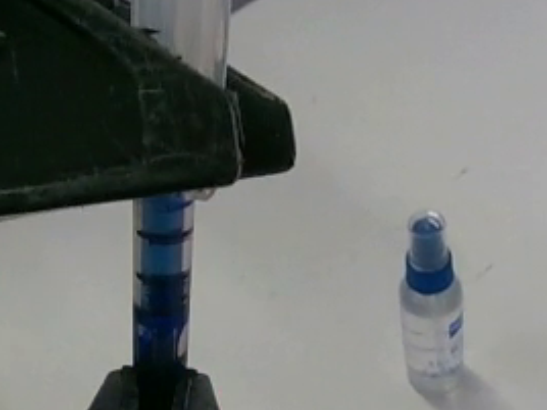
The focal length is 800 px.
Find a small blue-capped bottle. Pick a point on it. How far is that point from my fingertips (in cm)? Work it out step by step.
Where the fingertips would meet: pixel (159, 393), depth ≈ 14.9 cm
Small blue-capped bottle: pixel (431, 317), depth ≈ 40.1 cm
Ahead = object depth - fingertip depth = 40.1 - 14.9 = 25.2 cm
Right of the fingertips ≈ 12.6 cm
Down from the fingertips ≈ -0.5 cm
Straight-line distance = sqrt(ahead^2 + right^2 + down^2) = sqrt(25.2^2 + 12.6^2 + (-0.5)^2) = 28.2 cm
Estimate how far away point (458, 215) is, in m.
0.532
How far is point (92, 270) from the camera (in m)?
0.587
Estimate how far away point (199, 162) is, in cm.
11.0
